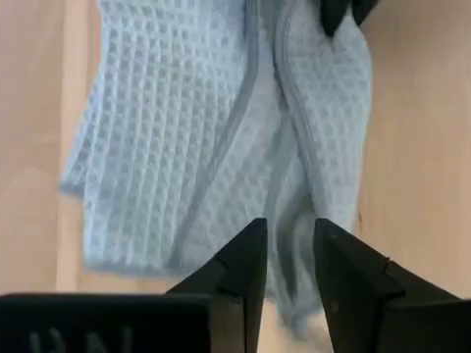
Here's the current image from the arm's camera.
The gripper's remaining advance to be level with the grey waffle-weave towel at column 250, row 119 is 7.1 centimetres.
In the gripper frame, the vertical correction needed to align with the grey waffle-weave towel is 2.8 centimetres up.
The arm's lateral step to align the jaws with the grey waffle-weave towel is 1.7 centimetres to the left.
